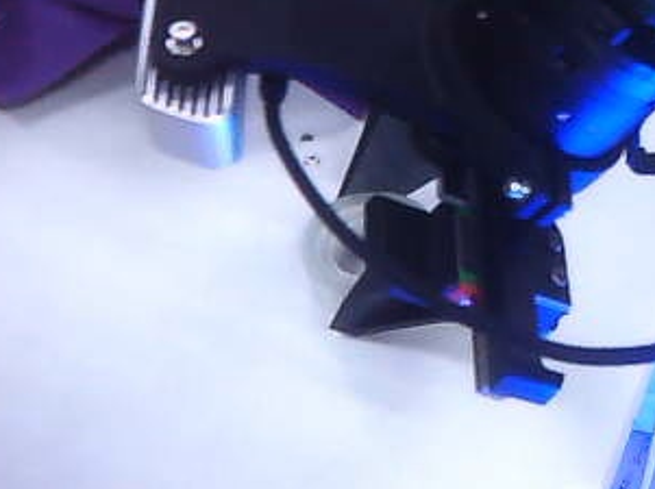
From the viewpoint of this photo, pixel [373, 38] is 233 millimeters away.
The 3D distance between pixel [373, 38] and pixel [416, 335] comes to 130 millimeters.
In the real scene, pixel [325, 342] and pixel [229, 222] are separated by 64 millimeters, point to point.
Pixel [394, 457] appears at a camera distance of 311 millimeters.
